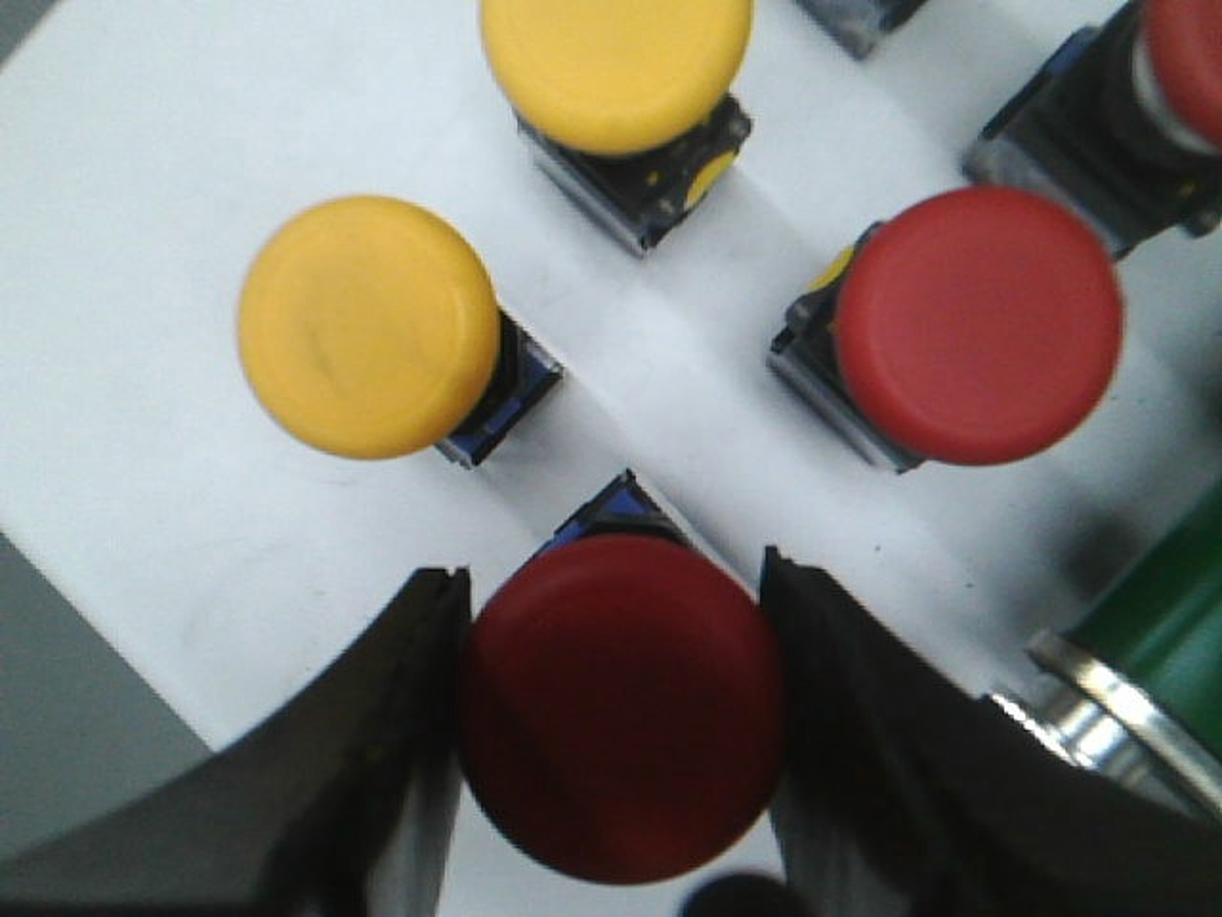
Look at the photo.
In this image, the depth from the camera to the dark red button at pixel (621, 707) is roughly 102 millimeters.
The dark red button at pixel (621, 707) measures 37 millimeters across.
